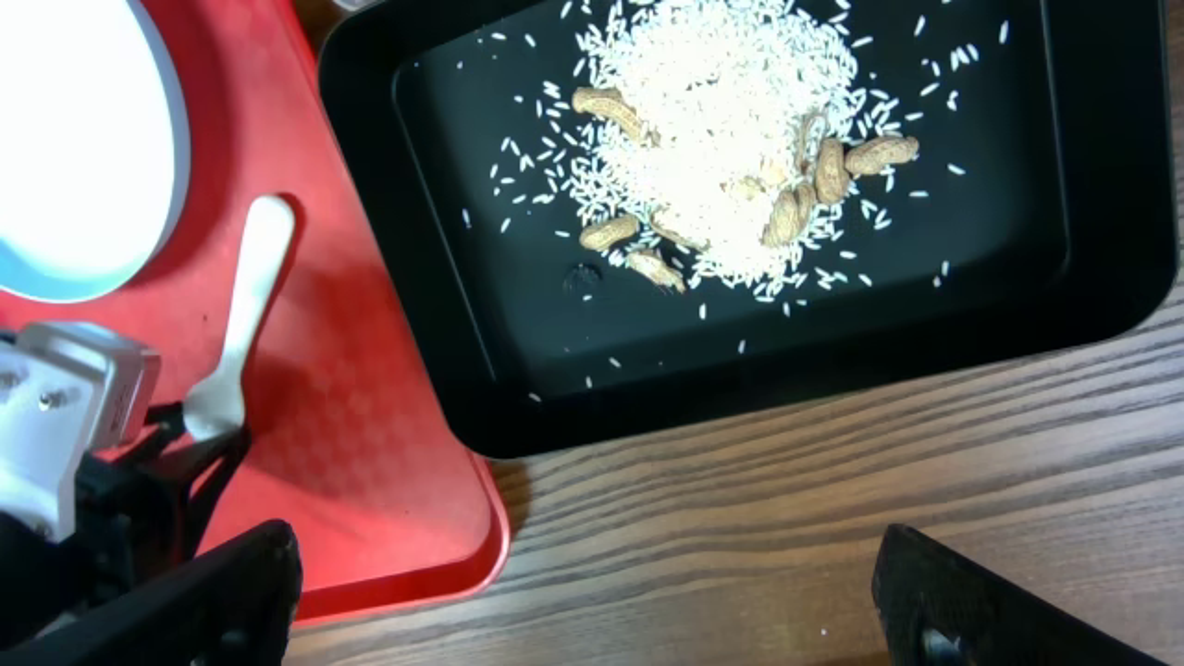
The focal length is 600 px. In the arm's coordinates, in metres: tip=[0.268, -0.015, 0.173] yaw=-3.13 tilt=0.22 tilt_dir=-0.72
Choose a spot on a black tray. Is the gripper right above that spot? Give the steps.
Black tray: at (1049, 228)
Where the gripper would land: (655, 297)
Offset right in the image ~ 0.150 m
Offset up in the image ~ 0.034 m
Image right, in the arm's axes = (cos(yaw), sin(yaw)) = (cos(-3.13), sin(-3.13)) = (-1.000, -0.012)
Image up, in the arm's axes = (-sin(yaw), cos(yaw)) = (0.012, -1.000)
Move = offset right * image right + offset up * image up = 0.150 * (-1.000, -0.012) + 0.034 * (0.012, -1.000) = (-0.150, -0.036) m
Goal = tip + move = (0.268, -0.015) + (-0.150, -0.036) = (0.118, -0.051) m
Distance to move = sqrt((-0.150)**2 + (-0.036)**2) = 0.154 m
Lined up (within 0.02 m)? 0.154 >= 0.02, so no
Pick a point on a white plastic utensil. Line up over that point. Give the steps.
White plastic utensil: at (215, 407)
Where the gripper would land: (655, 297)
Offset right in the image ~ -0.234 m
Offset up in the image ~ -0.070 m
Image right, in the arm's axes = (cos(yaw), sin(yaw)) = (cos(-3.13), sin(-3.13)) = (-1.000, -0.012)
Image up, in the arm's axes = (-sin(yaw), cos(yaw)) = (0.012, -1.000)
Move = offset right * image right + offset up * image up = -0.234 * (-1.000, -0.012) + (-0.070) * (0.012, -1.000) = (0.233, 0.073) m
Goal = tip + move = (0.268, -0.015) + (0.233, 0.073) = (0.501, 0.058) m
Distance to move = sqrt(0.233**2 + 0.073**2) = 0.244 m
Lined up already (within 0.02 m)? 0.244 >= 0.02, so no
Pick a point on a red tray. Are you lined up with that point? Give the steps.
Red tray: at (359, 470)
Where the gripper would land: (655, 297)
Offset right in the image ~ -0.156 m
Offset up in the image ~ -0.103 m
Image right, in the arm's axes = (cos(yaw), sin(yaw)) = (cos(-3.13), sin(-3.13)) = (-1.000, -0.012)
Image up, in the arm's axes = (-sin(yaw), cos(yaw)) = (0.012, -1.000)
Move = offset right * image right + offset up * image up = -0.156 * (-1.000, -0.012) + (-0.103) * (0.012, -1.000) = (0.155, 0.105) m
Goal = tip + move = (0.268, -0.015) + (0.155, 0.105) = (0.423, 0.090) m
Distance to move = sqrt(0.155**2 + 0.105**2) = 0.187 m
Lined up (within 0.02 m)? 0.187 >= 0.02, so no
